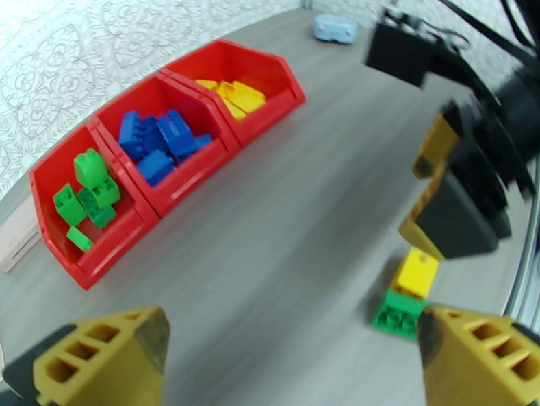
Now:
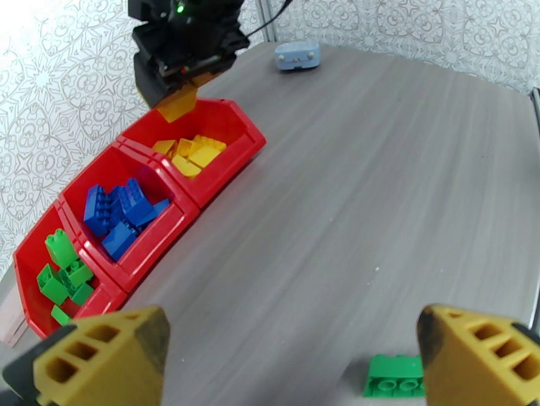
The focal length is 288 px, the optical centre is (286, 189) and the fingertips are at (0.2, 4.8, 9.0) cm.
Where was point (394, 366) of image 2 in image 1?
[403, 298]
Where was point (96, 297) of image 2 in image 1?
[127, 220]
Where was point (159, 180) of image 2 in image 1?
[208, 115]
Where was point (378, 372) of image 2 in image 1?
[391, 303]
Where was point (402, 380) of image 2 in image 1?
[406, 317]
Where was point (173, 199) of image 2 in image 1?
[218, 136]
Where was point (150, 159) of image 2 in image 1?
[201, 94]
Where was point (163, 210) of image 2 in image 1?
[206, 144]
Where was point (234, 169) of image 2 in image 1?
[275, 119]
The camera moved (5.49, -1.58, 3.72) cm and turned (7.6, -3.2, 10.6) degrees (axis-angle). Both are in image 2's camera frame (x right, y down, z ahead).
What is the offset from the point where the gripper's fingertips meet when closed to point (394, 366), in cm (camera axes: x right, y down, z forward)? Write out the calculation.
Same point in image 1: (403, 298)
Lens distortion: small
Without the rotation = (403, 298) rotated by (-7.6, 3.2, -10.6) degrees = (453, 320)
Disparity in x = 453 - 394 = 59 px
Pixels from centre = 453 - 286 = 167 px
Depth = (focal length · move right - pixels from centre · move ahead) / disparity = (288 · 5.49 - 167 · 3.72) / 59 = (1581.12 - 621.24) / 59 = 959.88 / 59 = 16.3 cm
Right of the camera ≈ 7.8 cm
Down from the camera ≈ 12.6 cm
Offset = (right, down, depth) - fingertips = (7.8, 12.6, 16.3) - (0.2, 4.8, 9.0) = (7.6, 7.8, 7.3) cm
Between the fingers? no
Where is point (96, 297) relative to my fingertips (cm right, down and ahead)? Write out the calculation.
Same point in image 1: (127, 220)
Lens distortion: too large to triangulate
Depth ≈ 22.0 cm
Right of the camera ≈ -19.0 cm
Down from the camera ≈ 10.9 cm
Offset = (right, down, depth) - fingertips = (-19.0, 10.9, 22.0) - (0.2, 4.8, 9.0) = (-19.2, 6.1, 13.0) cm
Between the fingers? no
